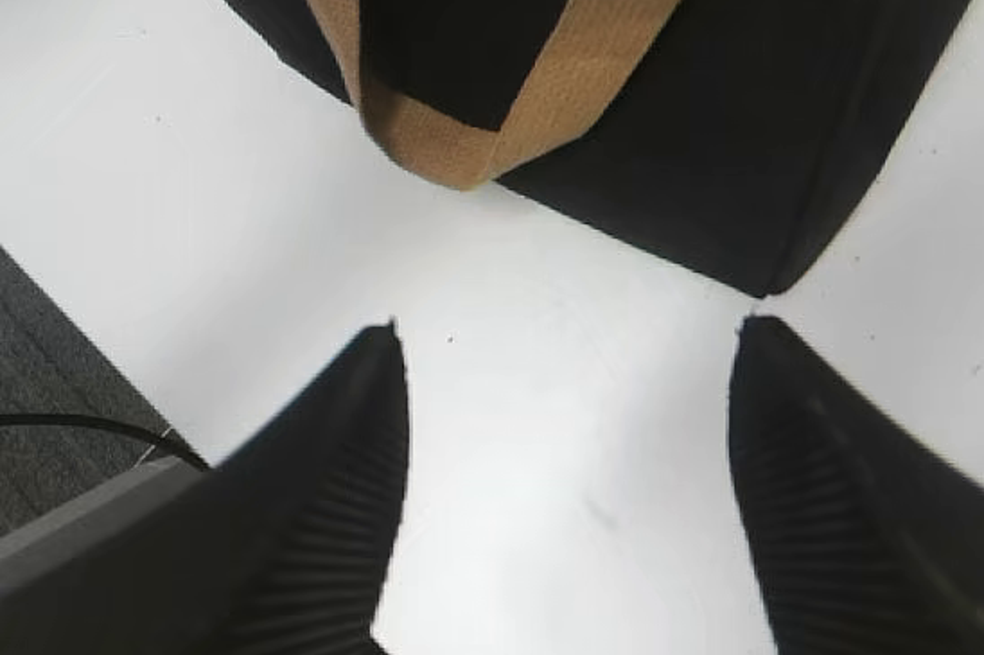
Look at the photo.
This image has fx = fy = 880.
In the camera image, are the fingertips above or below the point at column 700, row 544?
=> Above.
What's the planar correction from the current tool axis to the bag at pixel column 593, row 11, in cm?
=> Right 0.8 cm, up 2.7 cm.
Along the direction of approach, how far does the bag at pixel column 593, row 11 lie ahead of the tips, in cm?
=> 12.2 cm.
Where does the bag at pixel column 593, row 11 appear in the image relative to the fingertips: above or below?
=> Above.
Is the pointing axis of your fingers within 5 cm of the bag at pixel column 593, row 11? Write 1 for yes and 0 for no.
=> 1
